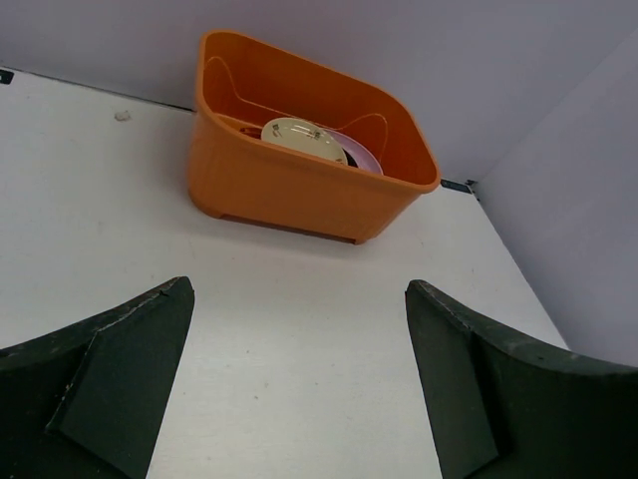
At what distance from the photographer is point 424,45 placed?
0.731m

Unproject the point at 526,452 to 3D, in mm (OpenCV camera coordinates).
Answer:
(38, 37, 68)

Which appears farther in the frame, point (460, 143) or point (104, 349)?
point (460, 143)

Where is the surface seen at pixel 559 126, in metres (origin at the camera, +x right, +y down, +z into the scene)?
(0.572, -0.270, 0.893)

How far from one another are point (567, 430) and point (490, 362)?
0.021 m

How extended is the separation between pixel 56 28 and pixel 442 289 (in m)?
0.755

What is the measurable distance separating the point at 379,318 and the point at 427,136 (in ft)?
1.676

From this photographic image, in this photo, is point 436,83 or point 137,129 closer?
point 137,129

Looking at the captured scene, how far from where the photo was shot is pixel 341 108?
740 mm

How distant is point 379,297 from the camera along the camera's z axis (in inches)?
24.66

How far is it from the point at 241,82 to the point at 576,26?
0.664 metres

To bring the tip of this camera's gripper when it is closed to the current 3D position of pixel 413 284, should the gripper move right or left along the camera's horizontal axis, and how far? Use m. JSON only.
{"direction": "right", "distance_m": 0.042}

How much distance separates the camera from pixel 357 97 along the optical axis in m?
0.726

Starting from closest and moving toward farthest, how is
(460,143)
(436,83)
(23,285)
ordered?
(23,285) < (436,83) < (460,143)

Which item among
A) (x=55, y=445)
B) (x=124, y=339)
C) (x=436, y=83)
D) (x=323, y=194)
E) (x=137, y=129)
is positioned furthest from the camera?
(x=436, y=83)

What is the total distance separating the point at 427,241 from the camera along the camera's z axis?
2.572ft

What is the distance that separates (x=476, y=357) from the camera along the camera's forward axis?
0.280 ft

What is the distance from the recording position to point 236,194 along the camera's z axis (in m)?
0.537

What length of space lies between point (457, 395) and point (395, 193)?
0.490 meters

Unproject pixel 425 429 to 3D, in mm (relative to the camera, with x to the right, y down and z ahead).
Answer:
(150, 245, 512)

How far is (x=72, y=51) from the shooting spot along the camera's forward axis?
2.016ft

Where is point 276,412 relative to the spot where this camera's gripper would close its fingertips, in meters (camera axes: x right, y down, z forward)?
(-0.034, 0.175, 0.293)

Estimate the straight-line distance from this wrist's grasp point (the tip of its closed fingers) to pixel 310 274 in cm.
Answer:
44.6

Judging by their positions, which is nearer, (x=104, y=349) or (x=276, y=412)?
(x=104, y=349)

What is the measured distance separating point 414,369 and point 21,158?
60.5cm

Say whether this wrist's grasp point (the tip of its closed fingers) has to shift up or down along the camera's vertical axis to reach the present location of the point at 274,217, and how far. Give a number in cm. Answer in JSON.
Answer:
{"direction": "up", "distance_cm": 5.6}

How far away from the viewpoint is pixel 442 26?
2.329 feet
